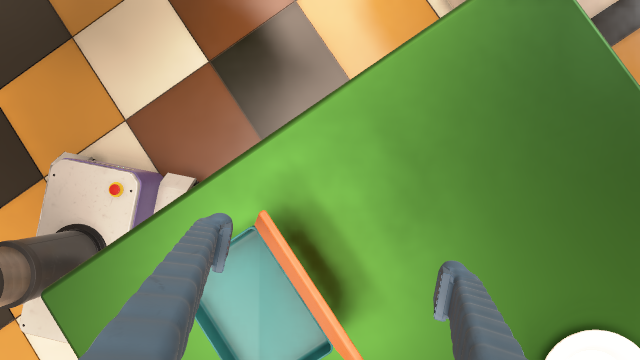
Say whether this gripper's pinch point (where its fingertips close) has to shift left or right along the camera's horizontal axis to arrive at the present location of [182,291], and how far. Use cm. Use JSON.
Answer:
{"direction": "left", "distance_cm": 6.7}

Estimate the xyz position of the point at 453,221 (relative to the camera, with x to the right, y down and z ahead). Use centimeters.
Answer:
(18.7, 5.8, 43.7)

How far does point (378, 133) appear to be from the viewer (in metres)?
0.445

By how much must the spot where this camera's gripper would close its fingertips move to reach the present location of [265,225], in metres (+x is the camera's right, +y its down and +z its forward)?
(-0.061, -0.034, -0.003)

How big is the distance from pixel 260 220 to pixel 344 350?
0.500ft

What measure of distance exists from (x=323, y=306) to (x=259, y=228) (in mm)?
130

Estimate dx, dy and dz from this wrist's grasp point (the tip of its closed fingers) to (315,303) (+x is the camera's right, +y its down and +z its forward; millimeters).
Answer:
(-15, 40, 0)

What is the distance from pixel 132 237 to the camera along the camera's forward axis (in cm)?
46.3

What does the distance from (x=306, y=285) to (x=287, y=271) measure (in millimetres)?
90

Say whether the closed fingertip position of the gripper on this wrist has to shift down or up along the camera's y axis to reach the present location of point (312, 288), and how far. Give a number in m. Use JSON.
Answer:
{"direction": "down", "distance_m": 0.023}

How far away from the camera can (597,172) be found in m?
0.427

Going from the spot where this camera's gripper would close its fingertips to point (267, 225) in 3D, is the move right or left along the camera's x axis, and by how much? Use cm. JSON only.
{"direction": "left", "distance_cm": 5.9}

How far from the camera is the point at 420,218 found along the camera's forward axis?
0.440m

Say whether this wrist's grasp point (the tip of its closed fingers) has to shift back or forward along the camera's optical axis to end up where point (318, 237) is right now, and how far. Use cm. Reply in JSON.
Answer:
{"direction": "forward", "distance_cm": 15.4}

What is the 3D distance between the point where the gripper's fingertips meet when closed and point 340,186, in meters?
0.169

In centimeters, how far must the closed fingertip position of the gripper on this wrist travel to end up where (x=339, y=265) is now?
16.0

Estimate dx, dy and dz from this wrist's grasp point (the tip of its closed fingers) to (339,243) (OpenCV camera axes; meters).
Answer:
(0.017, 0.015, 0.152)

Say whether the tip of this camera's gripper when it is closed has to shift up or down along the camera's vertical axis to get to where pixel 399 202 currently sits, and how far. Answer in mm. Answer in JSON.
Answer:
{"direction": "up", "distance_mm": 44}

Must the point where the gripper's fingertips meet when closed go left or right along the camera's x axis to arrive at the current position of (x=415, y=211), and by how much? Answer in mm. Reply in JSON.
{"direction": "right", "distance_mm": 124}

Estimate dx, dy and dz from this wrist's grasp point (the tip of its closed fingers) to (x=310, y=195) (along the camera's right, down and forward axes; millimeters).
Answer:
(-24, -54, 156)
